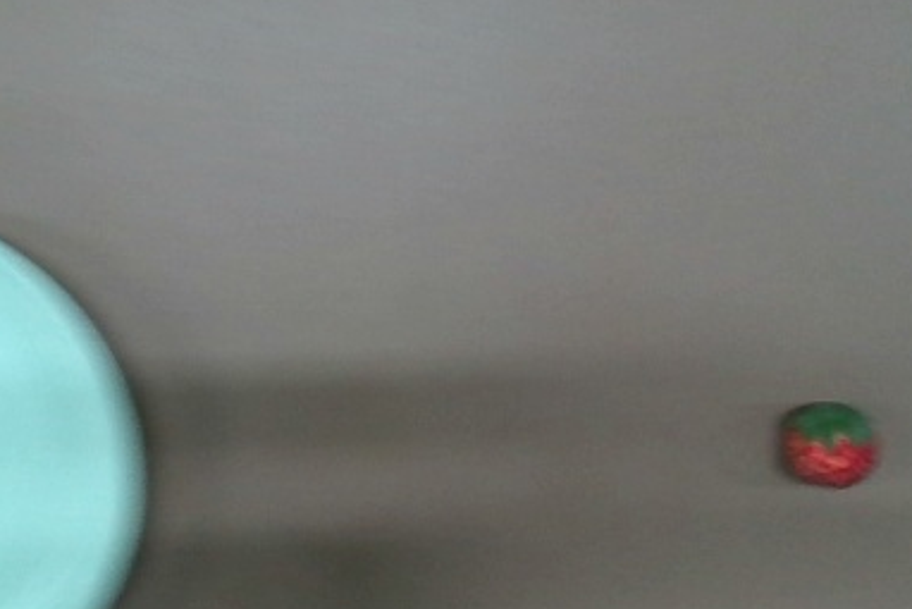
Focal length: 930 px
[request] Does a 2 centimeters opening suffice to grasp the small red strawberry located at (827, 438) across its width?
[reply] No
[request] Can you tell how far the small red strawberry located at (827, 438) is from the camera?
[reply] Approximately 34.9 centimeters
